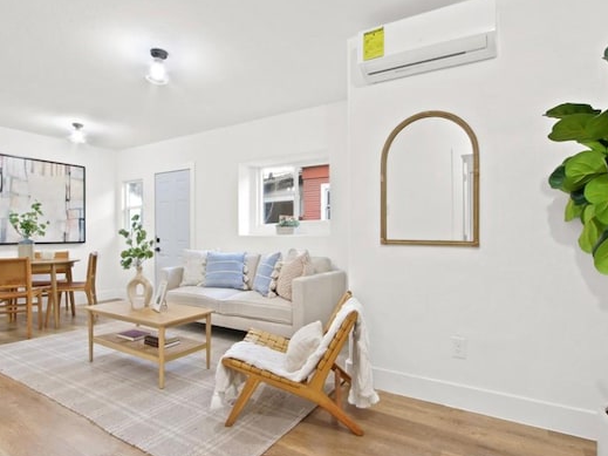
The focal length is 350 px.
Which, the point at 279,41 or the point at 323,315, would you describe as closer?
the point at 279,41

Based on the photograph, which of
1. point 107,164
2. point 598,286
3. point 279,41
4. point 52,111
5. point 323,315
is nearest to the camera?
point 598,286

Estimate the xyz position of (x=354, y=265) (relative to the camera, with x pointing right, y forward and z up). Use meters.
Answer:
(0.36, 2.56, -0.27)

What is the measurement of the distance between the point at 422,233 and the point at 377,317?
645 millimetres

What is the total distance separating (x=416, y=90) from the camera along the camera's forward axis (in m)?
2.36

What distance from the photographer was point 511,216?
2.05 metres

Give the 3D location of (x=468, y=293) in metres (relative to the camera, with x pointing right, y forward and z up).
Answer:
(1.00, 2.15, -0.40)

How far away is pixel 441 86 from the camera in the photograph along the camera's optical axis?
7.47ft

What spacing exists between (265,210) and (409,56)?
2.88 meters

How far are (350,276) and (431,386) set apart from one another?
2.87 ft

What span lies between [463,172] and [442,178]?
127 millimetres

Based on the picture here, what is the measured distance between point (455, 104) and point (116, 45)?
2.47m

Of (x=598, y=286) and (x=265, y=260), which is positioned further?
(x=265, y=260)

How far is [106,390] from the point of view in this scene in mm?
2362

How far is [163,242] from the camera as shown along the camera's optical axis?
557 centimetres

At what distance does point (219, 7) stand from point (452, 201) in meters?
1.92

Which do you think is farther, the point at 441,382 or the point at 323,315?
the point at 323,315

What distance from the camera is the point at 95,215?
5710 mm

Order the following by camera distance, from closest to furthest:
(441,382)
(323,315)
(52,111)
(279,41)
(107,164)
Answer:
(441,382) → (279,41) → (323,315) → (52,111) → (107,164)

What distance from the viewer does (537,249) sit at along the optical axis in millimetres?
1984

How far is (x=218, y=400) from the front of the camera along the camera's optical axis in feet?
6.29

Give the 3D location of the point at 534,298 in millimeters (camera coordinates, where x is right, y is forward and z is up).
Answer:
(1287, 1981, -394)

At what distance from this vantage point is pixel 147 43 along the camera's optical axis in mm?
2665
